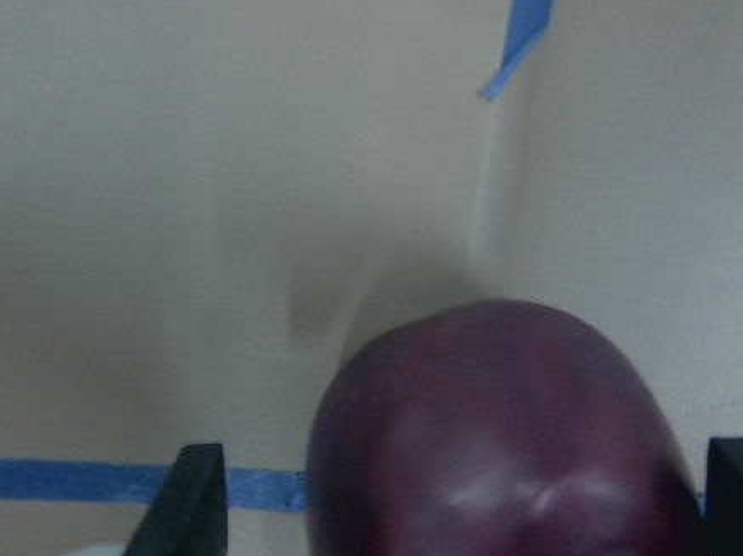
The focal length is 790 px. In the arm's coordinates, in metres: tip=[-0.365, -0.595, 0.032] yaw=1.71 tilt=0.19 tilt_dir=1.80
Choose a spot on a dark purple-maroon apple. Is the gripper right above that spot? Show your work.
Dark purple-maroon apple: at (505, 446)
Going straight down, the gripper lands at: (460, 457)
Offset right in the picture ≈ 0.004 m
Offset up in the picture ≈ 0.012 m
Picture right, in the arm's axes = (cos(yaw), sin(yaw)) = (cos(1.71), sin(1.71)) = (-0.139, 0.990)
Picture up, in the arm's axes = (-sin(yaw), cos(yaw)) = (-0.990, -0.139)
Move = offset right × picture right + offset up × picture up = 0.004 × (-0.139, 0.990) + 0.012 × (-0.990, -0.139) = (-0.012, 0.002) m
Target = tip + move = (-0.365, -0.595) + (-0.012, 0.002) = (-0.377, -0.593) m
Distance to move = √((-0.012)² + 0.002²) = 0.012 m
Lined up (within 0.02 m)? 0.012 < 0.02, so yes
